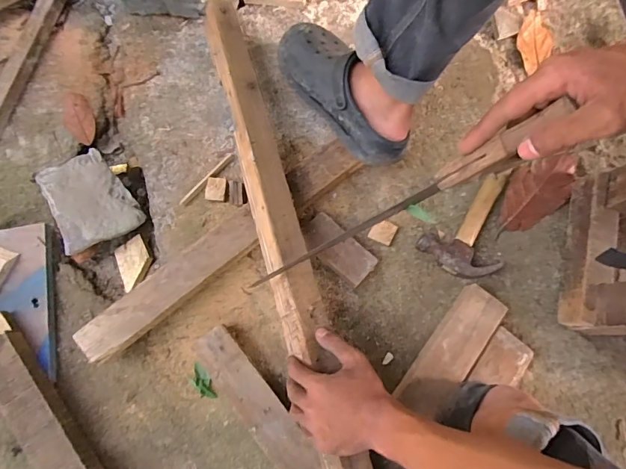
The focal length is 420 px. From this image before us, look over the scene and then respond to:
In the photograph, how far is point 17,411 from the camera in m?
0.569

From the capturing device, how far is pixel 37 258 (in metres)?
0.654

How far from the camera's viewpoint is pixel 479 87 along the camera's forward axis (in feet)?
2.367

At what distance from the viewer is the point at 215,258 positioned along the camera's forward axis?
610 millimetres

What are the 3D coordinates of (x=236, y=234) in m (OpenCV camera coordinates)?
(-0.113, 0.001, 0.619)

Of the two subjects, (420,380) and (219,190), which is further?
(219,190)

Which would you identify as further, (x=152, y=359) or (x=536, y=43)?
(x=536, y=43)

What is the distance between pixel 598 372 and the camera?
2.020 ft

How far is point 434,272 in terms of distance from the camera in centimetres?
65.3

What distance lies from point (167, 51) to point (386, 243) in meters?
0.508

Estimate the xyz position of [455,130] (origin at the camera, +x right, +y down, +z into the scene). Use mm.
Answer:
(240, -175, 704)

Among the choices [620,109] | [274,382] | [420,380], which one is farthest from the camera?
[274,382]

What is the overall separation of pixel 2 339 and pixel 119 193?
0.846ft

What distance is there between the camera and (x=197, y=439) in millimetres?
612

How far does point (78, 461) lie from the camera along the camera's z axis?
1.815 ft

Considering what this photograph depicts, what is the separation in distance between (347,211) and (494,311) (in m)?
0.262

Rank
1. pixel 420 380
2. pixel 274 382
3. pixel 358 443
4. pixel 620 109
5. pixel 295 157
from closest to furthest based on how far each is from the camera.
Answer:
1. pixel 620 109
2. pixel 358 443
3. pixel 420 380
4. pixel 274 382
5. pixel 295 157

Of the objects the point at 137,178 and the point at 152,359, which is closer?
the point at 152,359

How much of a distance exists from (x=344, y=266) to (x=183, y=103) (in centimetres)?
39.5

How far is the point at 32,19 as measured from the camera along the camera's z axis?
2.421ft

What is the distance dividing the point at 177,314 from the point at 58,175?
0.268 metres

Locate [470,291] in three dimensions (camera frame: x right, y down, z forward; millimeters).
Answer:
(228, 83, 606)

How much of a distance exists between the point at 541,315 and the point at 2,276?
0.819m
